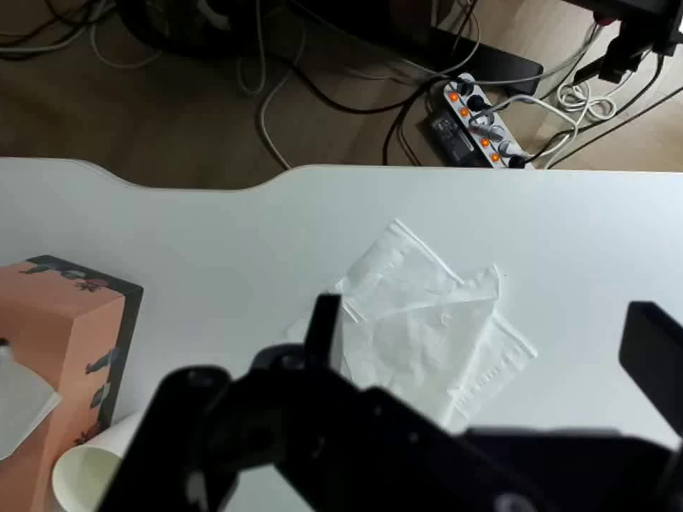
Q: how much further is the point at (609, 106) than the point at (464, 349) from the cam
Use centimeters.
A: 66.9
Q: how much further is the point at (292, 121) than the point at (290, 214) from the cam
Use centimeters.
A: 73.2
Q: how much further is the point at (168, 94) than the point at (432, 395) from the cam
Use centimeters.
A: 75.0
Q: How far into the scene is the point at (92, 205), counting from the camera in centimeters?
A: 60.1
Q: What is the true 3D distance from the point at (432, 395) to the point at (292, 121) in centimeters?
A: 90.4
